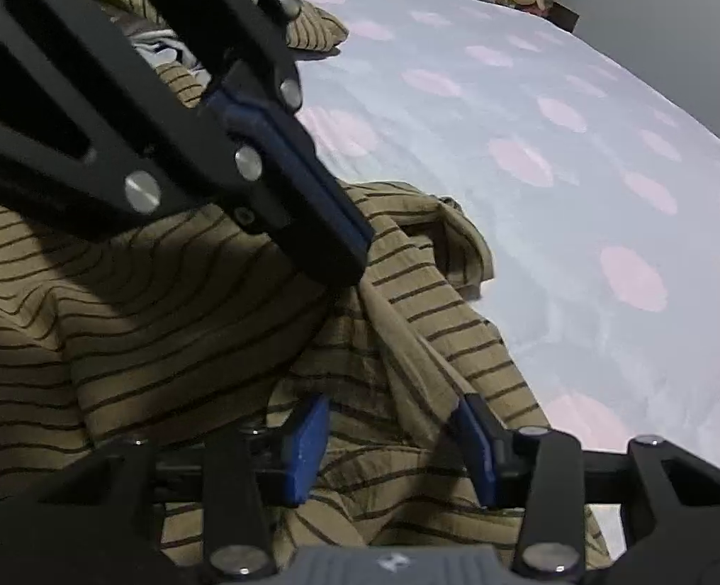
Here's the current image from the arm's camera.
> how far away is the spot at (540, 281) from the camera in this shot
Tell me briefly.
Estimated at 328 mm.
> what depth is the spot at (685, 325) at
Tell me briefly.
337 mm from the camera.
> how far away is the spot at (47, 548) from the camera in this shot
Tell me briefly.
Approximately 53 mm.
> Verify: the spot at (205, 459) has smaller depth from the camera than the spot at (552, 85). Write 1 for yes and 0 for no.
1
